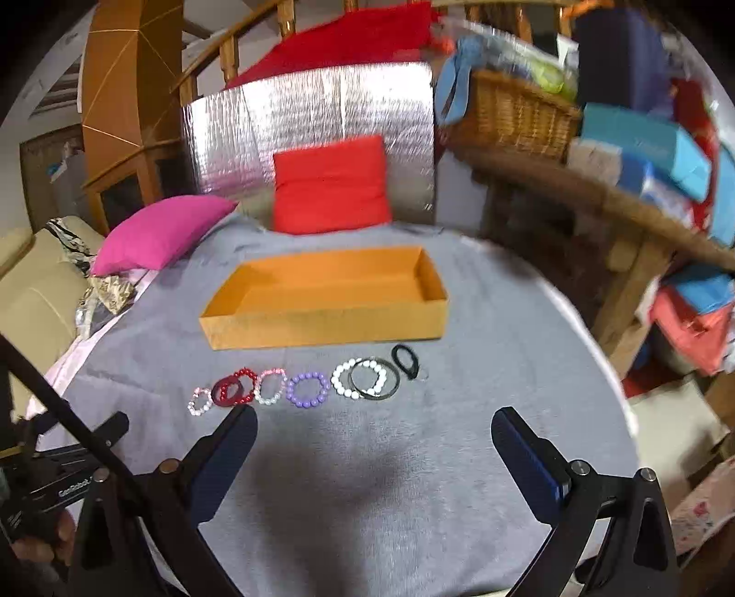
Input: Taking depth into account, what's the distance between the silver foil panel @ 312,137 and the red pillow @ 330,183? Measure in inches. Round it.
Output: 9 in
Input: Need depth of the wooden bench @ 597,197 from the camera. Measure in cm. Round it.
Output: 29 cm
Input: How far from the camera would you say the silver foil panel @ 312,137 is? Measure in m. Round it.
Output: 0.87 m
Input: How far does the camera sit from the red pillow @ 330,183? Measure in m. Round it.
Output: 0.86 m
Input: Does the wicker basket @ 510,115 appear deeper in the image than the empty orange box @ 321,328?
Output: Yes
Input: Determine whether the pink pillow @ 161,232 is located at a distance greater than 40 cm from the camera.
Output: Yes
